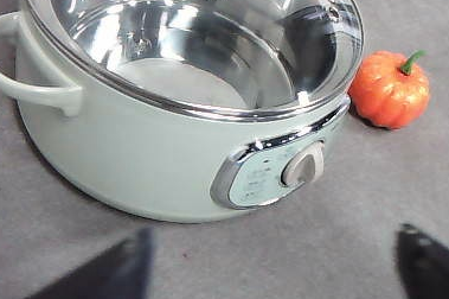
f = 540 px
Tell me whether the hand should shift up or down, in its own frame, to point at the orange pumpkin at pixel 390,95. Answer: down
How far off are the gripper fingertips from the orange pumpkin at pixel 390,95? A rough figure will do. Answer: 41 cm
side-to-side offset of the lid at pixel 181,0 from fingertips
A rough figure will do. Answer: 8 cm to the left
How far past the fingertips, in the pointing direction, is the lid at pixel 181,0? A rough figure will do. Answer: 37 cm
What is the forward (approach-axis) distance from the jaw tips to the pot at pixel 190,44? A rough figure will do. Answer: 39 cm
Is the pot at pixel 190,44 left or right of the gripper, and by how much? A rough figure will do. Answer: 8 cm to the left
